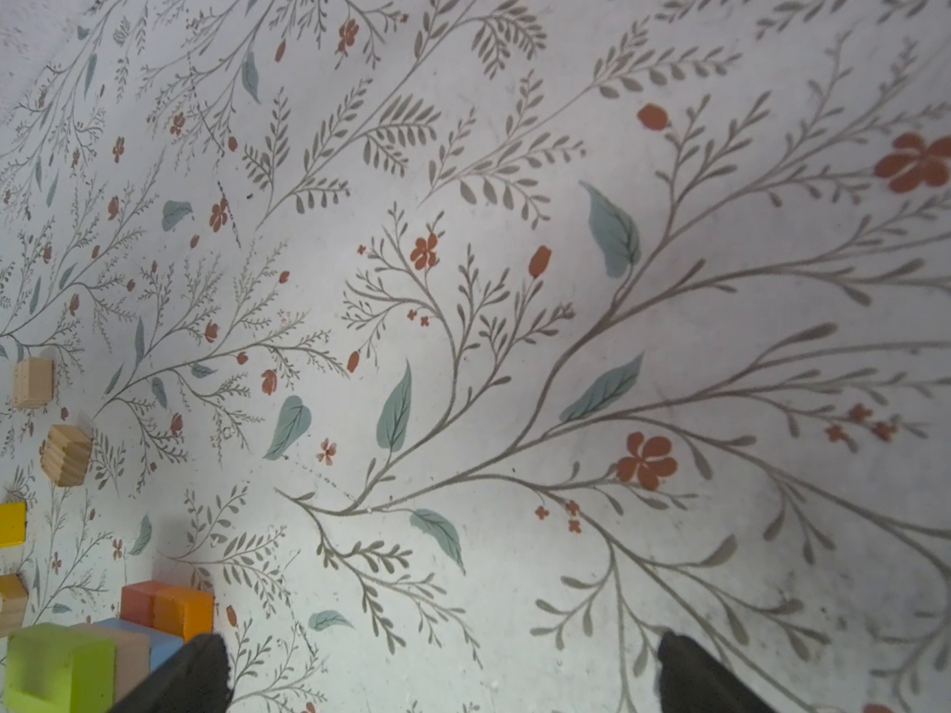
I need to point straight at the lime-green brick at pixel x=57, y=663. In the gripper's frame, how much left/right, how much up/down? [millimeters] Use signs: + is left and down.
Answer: (+148, +78)
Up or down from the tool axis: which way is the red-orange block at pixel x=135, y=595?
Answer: down
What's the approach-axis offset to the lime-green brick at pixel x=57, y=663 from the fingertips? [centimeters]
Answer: 5.6
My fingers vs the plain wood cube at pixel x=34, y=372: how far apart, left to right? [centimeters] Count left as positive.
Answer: +29.6
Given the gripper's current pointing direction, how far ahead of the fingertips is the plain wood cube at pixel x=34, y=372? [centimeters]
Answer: 25.0
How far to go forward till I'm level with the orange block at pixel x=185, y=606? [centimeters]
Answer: 9.1
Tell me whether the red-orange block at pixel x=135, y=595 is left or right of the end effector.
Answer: left
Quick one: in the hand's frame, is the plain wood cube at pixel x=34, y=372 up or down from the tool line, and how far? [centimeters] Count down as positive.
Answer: +4.6
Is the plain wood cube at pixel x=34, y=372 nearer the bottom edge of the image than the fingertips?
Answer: no
